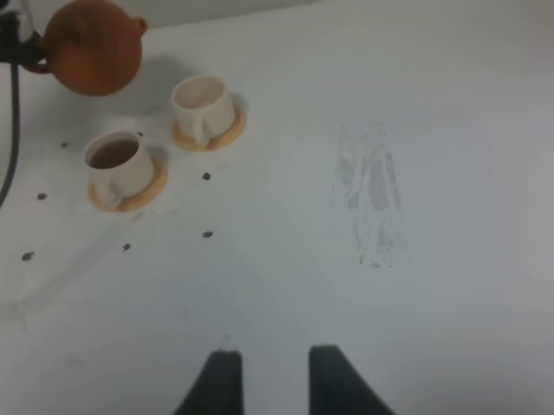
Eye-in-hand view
how far left right up down to get on the round orange-brown clay teapot located at column 90, row 45
(in centimeters)
Answer: 12.7 centimeters left and 3.6 centimeters up, then it's aligned.
After going 20 centimeters forward, am I still short of the round orange-brown clay teapot located at column 90, row 45? Write 1 for yes and 0 for no.
Answer: 1
